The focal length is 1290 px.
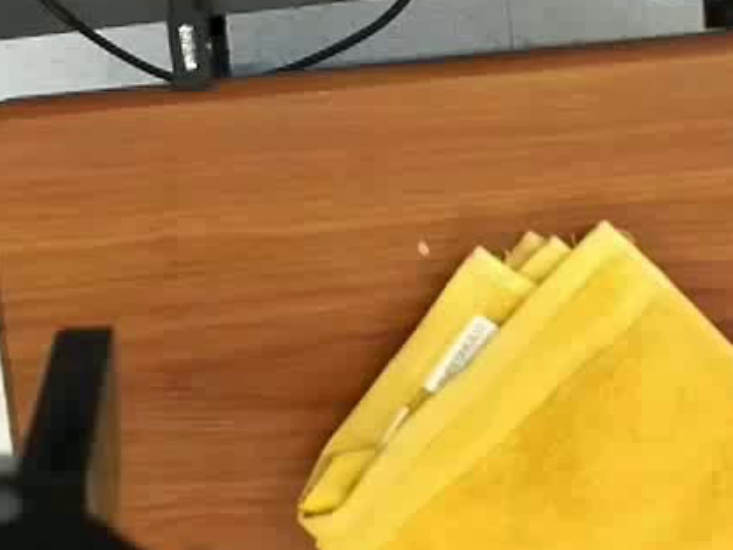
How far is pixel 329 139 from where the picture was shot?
559mm

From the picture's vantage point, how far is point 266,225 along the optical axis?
1.861 ft

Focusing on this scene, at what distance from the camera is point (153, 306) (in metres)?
0.574

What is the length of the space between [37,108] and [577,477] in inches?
11.34

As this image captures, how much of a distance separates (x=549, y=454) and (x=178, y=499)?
170mm

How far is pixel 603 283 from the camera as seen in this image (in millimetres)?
561

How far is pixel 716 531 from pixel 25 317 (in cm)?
32.3

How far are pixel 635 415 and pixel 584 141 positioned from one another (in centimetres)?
12.2

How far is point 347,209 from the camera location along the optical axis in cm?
56.7

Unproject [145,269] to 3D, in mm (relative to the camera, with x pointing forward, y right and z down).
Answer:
(569, -99, -2)

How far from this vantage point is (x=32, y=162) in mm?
555

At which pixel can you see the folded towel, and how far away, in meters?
(584, 463), 0.582 meters

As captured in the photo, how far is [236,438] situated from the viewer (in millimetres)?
591

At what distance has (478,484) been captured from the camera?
0.582 m

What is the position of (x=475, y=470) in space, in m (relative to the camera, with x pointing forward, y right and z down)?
(0.580, 0.047, 0.086)
